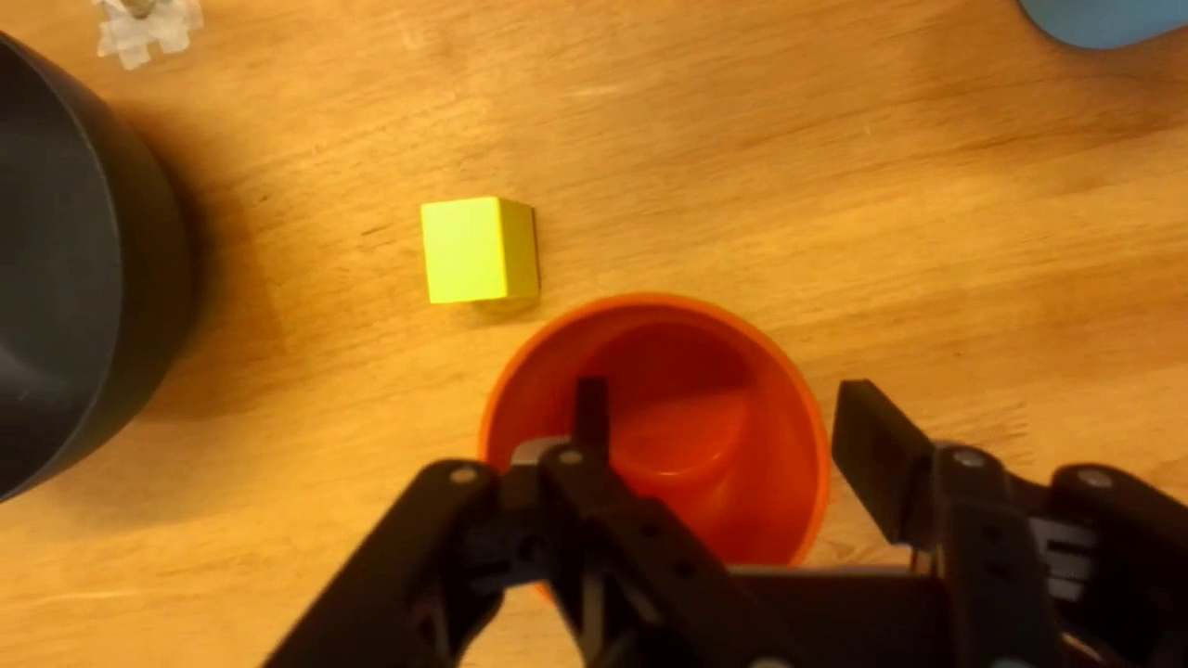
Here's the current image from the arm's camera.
the yellow block grip opening: 4.0 centimeters
depth reading for the yellow block: 23.1 centimeters
